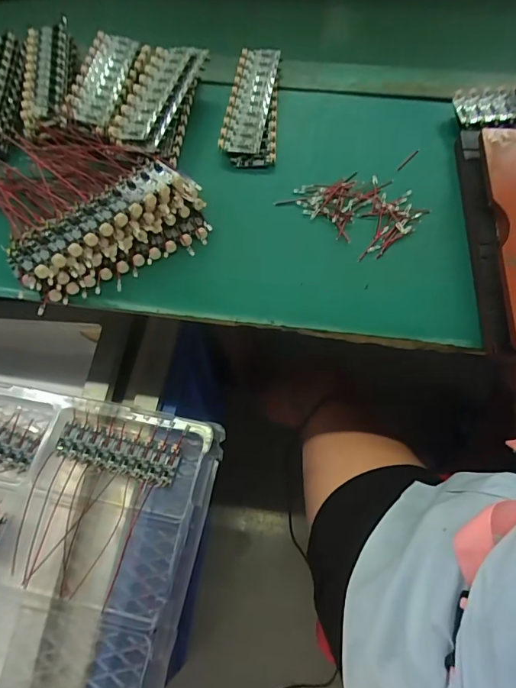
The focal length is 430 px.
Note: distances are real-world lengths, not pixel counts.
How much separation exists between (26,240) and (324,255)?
0.261m

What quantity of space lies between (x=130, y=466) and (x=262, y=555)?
22.80 inches

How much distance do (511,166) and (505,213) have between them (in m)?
0.062

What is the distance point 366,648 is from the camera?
0.343 meters

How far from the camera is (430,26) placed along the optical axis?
68.2cm

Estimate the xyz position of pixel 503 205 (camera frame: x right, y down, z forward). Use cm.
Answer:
(21.2, -11.8, 37.0)

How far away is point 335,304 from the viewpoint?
38.7 centimetres

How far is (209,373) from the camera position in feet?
2.653

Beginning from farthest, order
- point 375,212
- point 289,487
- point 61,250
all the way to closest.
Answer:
point 289,487, point 375,212, point 61,250

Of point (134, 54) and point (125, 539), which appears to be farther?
point (134, 54)

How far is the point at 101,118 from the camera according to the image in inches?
17.50

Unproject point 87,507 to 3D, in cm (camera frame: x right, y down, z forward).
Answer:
(-17.9, 17.3, 44.7)

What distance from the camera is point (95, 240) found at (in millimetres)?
368

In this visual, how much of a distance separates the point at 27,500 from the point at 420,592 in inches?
15.60

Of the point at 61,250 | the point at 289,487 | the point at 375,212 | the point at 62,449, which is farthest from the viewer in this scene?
the point at 289,487

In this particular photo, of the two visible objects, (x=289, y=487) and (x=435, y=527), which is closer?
(x=435, y=527)

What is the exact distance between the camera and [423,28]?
680mm

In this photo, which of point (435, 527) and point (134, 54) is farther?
point (134, 54)

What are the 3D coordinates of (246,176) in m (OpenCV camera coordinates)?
(-0.011, -0.172, 0.450)

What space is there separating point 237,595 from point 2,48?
963 mm

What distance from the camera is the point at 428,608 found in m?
0.325

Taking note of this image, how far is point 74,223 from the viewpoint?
1.247 ft

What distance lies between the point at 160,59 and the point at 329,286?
31.8 centimetres
